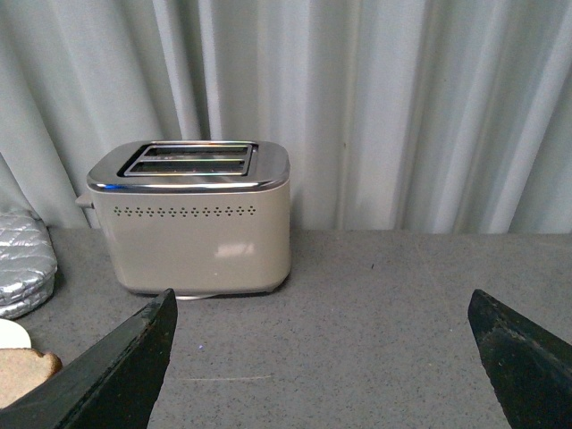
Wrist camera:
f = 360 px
Question: Quick one: depth of the spot at pixel (545, 289)? Round it. Tell me briefly.
Answer: Depth: 21in.

Question: What is the distance between the camera and the spot at pixel (301, 48)? Round it. Tell me briefly.
Answer: 21in from the camera.

Question: What is the distance between the camera and the spot at pixel (89, 27)? Round it. Tell me briefly.
Answer: The spot at pixel (89, 27) sits about 20in away.

Question: distance camera the spot at pixel (489, 119)
Round it. Tell me briefly.
Answer: I'd estimate 23in.

Question: Depth estimate for the spot at pixel (468, 79), please. Round it. Tell me briefly.
Answer: That's 21in.

Question: What is the depth value of the spot at pixel (106, 349)? Round it. Tell me briefly.
Answer: It's 3in away.

Question: Estimate the distance from the camera to the spot at pixel (341, 105). Round it. Tell me briefly.
Answer: Approximately 23in.

